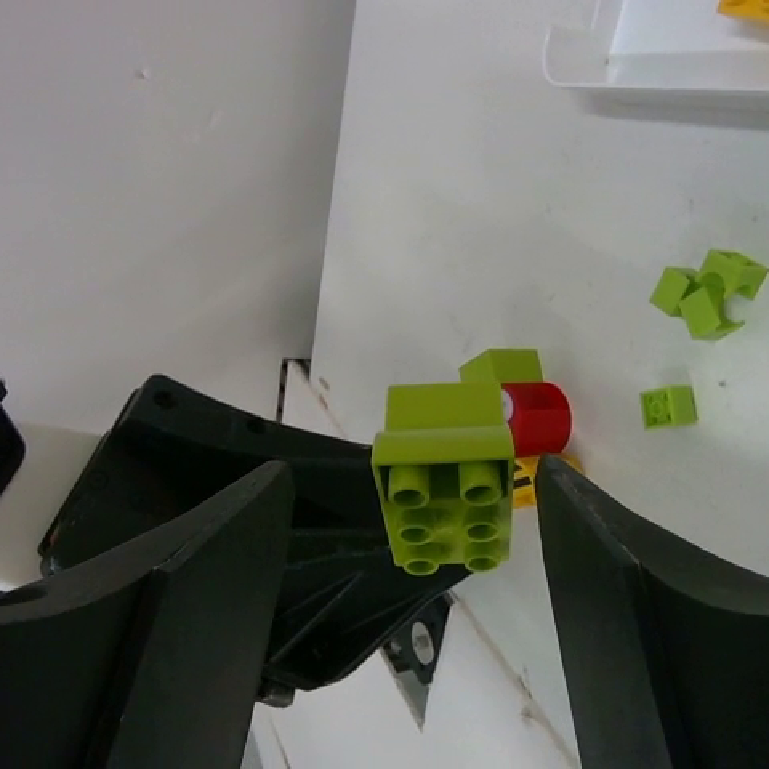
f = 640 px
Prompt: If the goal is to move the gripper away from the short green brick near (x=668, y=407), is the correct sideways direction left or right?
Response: Left.

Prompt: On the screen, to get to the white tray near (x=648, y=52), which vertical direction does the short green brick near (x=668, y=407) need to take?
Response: Up.

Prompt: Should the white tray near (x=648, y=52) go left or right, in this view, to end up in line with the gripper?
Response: Left.

